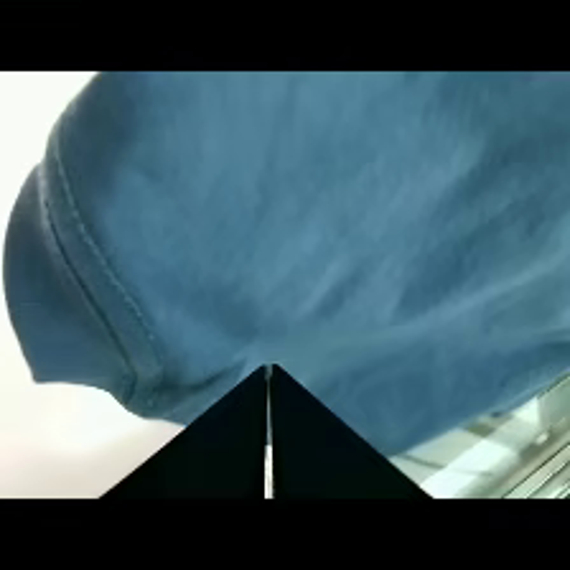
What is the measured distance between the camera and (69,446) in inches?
8.27

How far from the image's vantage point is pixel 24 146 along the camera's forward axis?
0.157 meters

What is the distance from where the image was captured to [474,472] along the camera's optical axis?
1.328ft

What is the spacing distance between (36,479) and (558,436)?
39.7cm

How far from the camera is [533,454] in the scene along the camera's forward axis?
45.7 cm

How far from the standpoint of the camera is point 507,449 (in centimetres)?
42.2

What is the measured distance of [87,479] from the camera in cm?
22.1

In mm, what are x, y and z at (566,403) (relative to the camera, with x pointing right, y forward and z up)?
(218, 445, -79)

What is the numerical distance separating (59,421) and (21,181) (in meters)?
0.084

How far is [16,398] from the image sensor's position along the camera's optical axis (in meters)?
0.190

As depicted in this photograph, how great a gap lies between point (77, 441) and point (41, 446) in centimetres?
1.2

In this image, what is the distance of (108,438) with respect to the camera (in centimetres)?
21.8

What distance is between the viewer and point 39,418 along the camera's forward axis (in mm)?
198

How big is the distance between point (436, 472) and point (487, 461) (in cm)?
6.4

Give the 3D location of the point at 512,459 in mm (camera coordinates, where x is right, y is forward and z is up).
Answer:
(177, 438, -118)

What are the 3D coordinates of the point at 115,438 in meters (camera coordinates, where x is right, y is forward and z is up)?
(-0.054, 0.220, -0.052)
